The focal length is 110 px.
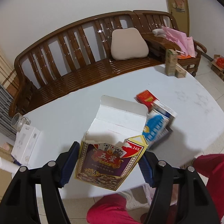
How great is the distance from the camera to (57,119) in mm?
433

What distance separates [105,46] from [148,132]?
3.858 ft

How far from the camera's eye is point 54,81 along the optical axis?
3.831 feet

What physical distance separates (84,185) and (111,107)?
0.277 m

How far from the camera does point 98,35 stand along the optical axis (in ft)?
3.453

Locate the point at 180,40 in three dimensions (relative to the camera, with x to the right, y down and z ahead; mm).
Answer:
(771, -792, 777)

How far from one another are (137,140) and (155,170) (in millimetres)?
32

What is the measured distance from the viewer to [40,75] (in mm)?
1095

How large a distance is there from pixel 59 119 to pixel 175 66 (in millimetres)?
599

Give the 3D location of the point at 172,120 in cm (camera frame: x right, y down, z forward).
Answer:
(18.1, 2.2, 27.8)

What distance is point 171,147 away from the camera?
10.84 inches

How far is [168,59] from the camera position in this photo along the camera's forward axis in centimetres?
40.3

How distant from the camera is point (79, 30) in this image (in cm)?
91.4

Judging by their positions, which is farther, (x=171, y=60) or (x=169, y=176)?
(x=171, y=60)

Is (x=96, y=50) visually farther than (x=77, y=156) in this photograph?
Yes

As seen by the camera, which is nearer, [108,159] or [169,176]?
[169,176]

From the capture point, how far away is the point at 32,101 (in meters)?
1.043
